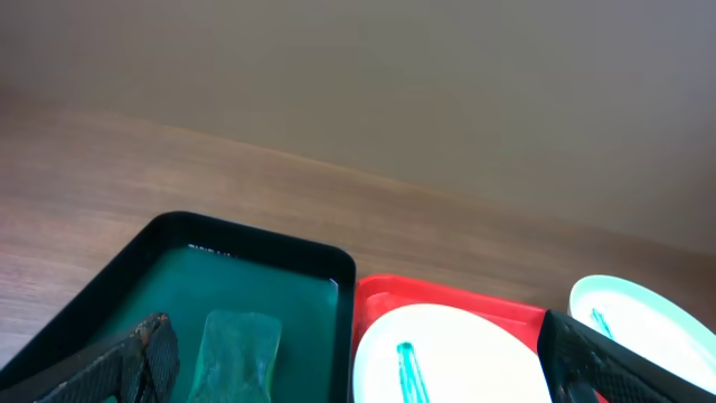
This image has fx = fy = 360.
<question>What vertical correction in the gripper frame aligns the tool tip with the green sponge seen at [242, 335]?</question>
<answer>12.1 centimeters down</answer>
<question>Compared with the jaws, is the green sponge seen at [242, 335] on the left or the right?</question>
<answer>Left</answer>
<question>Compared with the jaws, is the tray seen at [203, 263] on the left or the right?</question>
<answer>Left</answer>
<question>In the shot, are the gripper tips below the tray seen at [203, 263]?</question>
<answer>Yep</answer>
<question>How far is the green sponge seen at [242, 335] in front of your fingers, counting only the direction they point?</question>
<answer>11.4 centimeters</answer>
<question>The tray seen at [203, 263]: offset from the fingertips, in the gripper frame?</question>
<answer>14.4 centimeters left, 12.6 centimeters down, 20.4 centimeters forward</answer>
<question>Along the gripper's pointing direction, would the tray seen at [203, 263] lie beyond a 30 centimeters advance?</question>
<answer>Nope</answer>
